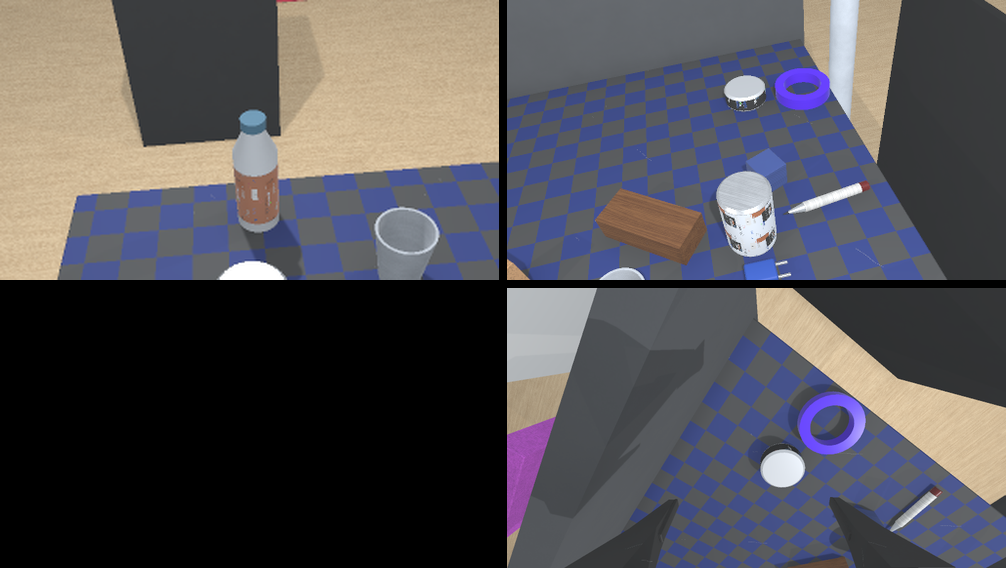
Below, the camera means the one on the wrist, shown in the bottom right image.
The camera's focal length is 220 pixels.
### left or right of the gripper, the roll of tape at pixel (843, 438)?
right

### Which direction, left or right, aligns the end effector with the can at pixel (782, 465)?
right

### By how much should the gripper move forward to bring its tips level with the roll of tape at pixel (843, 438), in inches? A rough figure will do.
11 in

